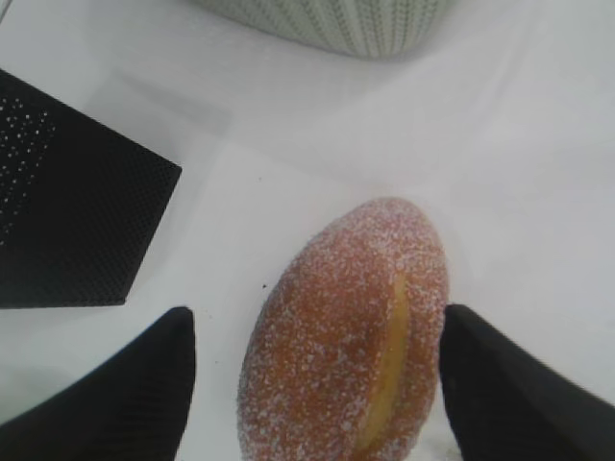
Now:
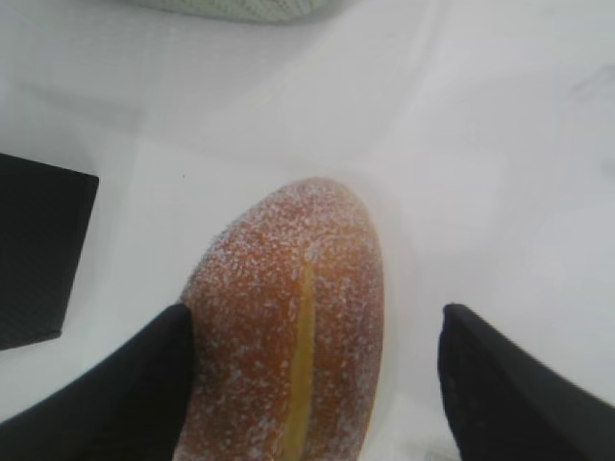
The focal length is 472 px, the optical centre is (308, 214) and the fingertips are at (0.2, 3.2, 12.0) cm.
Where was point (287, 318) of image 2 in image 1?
[385, 316]
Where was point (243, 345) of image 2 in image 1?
[350, 333]
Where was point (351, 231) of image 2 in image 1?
[433, 250]
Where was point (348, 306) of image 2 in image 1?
[437, 313]
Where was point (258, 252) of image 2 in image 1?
[362, 256]
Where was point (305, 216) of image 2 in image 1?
[393, 231]
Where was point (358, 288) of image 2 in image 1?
[443, 299]
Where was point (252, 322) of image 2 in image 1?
[358, 315]
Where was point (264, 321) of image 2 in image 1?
[369, 316]
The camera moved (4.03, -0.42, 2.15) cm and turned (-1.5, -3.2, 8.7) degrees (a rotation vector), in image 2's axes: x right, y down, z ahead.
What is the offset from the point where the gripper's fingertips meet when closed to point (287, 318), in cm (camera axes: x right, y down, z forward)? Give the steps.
Match in image 1: (385, 316)
Lens distortion: small
Corrected for the turn = (385, 316) rotated by (1.5, 3.2, -8.7) degrees = (426, 289)
Disparity in x = 426 − 287 = 139 px
Pixels from centre = 426 − 308 = 118 px
Depth = (focal length × move right − pixels from centre × move ahead) / disparity = (472 × 4.03 − 118 × 2.15) / 139 = (1902.16 − 253.7) / 139 = 1648.46 / 139 = 11.9 cm
Right of the camera = (x − centre x) × depth / focal length = (287 − 308) × 11.9 / 472 = -0.5 cm
Down from the camera = (y − centre y) × depth / focal length = (318 − 214) × 11.9 / 472 = 2.6 cm
Offset = (right, down, depth) − fingertips = (-0.5, 2.6, 11.9) − (0.2, 3.2, 12.0) = (-0.7, -0.6, -0.1) cm
Between the fingers? yes
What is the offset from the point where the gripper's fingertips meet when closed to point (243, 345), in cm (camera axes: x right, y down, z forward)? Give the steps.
Match in image 1: (350, 333)
Lens distortion: small
Corrected for the turn = (350, 333) rotated by (1.5, 3.2, -8.7) degrees = (393, 311)
Disparity in x = 393 − 243 = 150 px
Pixels from centre = 393 − 308 = 85 px
Depth = (focal length × move right − pixels from centre × move ahead) / disparity = (472 × 4.03 − 85 × 2.15) / 150 = (1902.16 − 182.75) / 150 = 1719.41 / 150 = 11.5 cm
Right of the camera = (x − centre x) × depth / focal length = (243 − 308) × 11.5 / 472 = -1.6 cm
Down from the camera = (y − centre y) × depth / focal length = (345 − 214) × 11.5 / 472 = 3.2 cm
Offset = (right, down, depth) − fingertips = (-1.6, 3.2, 11.5) − (0.2, 3.2, 12.0) = (-1.8, 0.0, -0.5) cm
Between the fingers? yes
